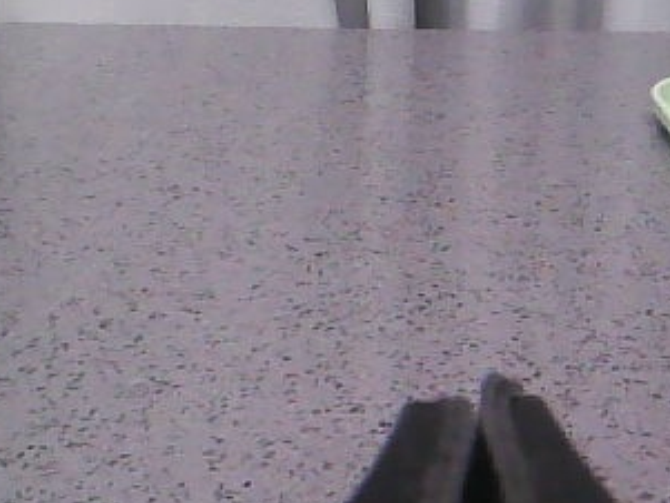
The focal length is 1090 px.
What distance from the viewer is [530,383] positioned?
28.3 centimetres

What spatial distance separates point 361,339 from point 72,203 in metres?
0.143

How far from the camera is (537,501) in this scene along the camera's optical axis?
0.092 metres

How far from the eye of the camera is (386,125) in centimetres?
47.5

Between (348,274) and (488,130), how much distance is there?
14.9 cm

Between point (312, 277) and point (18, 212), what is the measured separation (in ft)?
0.377

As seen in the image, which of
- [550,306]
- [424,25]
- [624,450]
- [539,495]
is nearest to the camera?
[539,495]

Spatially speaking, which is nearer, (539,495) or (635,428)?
(539,495)

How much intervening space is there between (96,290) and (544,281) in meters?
0.136

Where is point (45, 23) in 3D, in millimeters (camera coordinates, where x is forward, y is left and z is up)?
(639, 161, 129)

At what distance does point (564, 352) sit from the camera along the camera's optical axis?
11.70 inches

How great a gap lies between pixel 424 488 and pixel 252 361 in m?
0.204

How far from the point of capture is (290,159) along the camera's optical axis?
17.32 inches

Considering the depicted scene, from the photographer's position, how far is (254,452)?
261 millimetres

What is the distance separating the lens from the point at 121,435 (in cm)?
27.2

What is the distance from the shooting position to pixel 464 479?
10.3cm

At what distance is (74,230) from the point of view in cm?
38.0

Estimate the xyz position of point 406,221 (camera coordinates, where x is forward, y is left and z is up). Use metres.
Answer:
(0.381, -0.025, 0.010)

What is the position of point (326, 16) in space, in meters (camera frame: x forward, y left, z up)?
(0.639, 0.005, 0.137)

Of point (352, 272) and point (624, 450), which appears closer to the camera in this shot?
point (624, 450)

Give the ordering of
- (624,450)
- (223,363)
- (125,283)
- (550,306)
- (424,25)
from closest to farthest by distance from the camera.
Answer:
(624,450) → (223,363) → (550,306) → (125,283) → (424,25)

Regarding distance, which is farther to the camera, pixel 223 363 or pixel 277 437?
pixel 223 363
